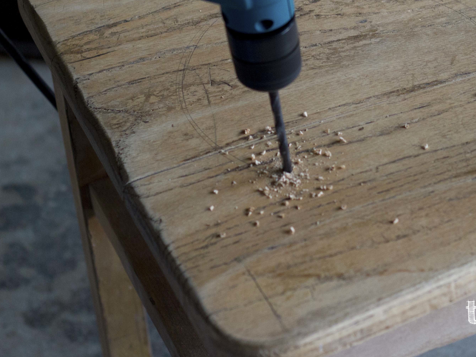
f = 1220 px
Tell me the width of the drill bit seen at (280, 130) in the real world.
0.007 m
